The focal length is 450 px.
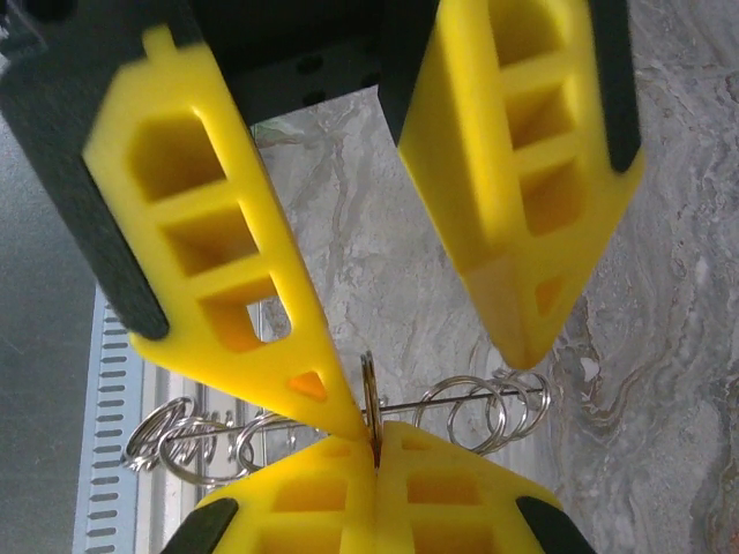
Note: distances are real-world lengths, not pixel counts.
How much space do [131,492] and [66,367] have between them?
107 millimetres

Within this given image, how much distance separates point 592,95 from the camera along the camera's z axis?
66 mm

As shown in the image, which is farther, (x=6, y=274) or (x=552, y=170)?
(x=6, y=274)

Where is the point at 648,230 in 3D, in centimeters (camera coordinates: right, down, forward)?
(29.2, -5.0, 47.1)

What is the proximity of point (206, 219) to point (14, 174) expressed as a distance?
1.427 ft

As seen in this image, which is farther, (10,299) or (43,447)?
(10,299)

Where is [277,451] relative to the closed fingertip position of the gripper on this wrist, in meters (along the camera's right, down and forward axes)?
(-0.072, 0.098, 0.250)

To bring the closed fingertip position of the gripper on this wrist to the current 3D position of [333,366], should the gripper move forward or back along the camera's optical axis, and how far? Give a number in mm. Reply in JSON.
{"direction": "back", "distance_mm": 26}

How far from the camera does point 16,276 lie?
356 mm

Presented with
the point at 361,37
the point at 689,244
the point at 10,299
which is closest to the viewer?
the point at 361,37

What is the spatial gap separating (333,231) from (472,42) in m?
0.35

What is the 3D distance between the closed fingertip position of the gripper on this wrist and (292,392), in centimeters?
3.4

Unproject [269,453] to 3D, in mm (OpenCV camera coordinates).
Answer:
(-77, 134, 342)

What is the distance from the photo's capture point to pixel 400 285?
406mm

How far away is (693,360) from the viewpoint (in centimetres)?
42.9

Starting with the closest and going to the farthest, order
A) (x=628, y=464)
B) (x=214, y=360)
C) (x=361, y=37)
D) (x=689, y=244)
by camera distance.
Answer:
(x=214, y=360)
(x=361, y=37)
(x=628, y=464)
(x=689, y=244)

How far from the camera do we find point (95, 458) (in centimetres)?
32.5

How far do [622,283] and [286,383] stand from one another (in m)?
0.46

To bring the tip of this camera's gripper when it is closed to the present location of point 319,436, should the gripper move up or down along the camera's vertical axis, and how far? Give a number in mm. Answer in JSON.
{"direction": "down", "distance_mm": 89}

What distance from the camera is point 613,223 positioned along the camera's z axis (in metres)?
0.07

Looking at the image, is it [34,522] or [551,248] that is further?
[34,522]

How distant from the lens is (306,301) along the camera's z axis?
6.4cm

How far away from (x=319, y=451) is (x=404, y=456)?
15 mm

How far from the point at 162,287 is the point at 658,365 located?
0.48m

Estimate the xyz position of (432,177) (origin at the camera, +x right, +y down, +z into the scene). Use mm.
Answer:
(13, -21, 94)

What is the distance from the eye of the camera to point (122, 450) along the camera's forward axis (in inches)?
13.19

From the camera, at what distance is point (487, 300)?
3.32 inches
